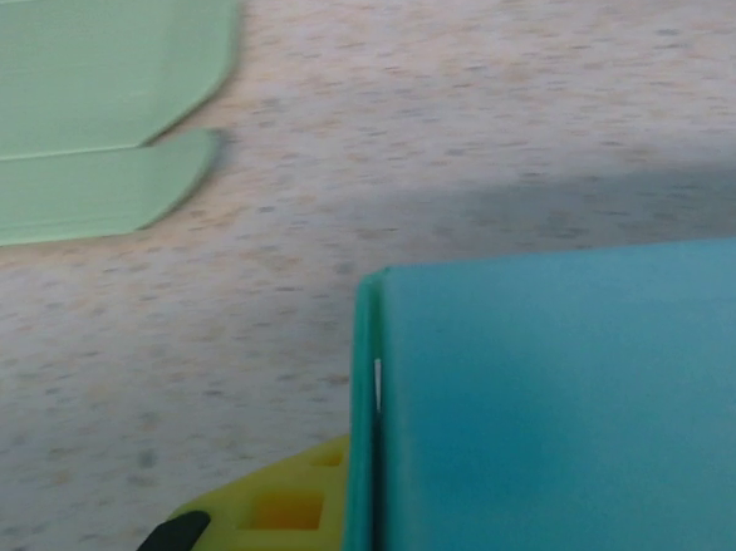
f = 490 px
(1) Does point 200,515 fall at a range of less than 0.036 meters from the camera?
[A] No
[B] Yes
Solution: [A] No
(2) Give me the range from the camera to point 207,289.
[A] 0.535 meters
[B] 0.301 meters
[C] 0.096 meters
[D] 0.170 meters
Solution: [D] 0.170 meters
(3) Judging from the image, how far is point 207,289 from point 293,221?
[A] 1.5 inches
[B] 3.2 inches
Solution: [A] 1.5 inches
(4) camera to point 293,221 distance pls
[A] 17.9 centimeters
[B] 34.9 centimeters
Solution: [A] 17.9 centimeters
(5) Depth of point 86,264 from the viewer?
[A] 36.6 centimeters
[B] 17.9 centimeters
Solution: [B] 17.9 centimeters
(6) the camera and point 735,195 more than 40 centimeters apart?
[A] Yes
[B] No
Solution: [B] No
